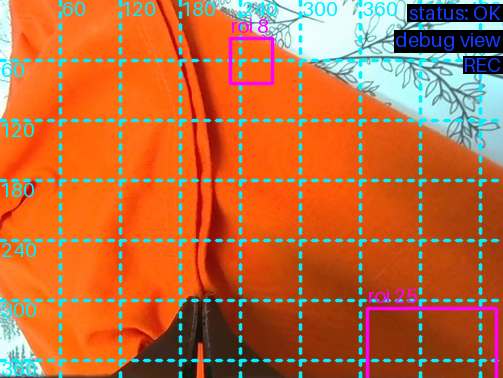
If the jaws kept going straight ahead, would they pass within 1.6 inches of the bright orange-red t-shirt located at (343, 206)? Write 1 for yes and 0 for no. 0
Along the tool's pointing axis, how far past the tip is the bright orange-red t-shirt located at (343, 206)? Roughly 0.2 inches
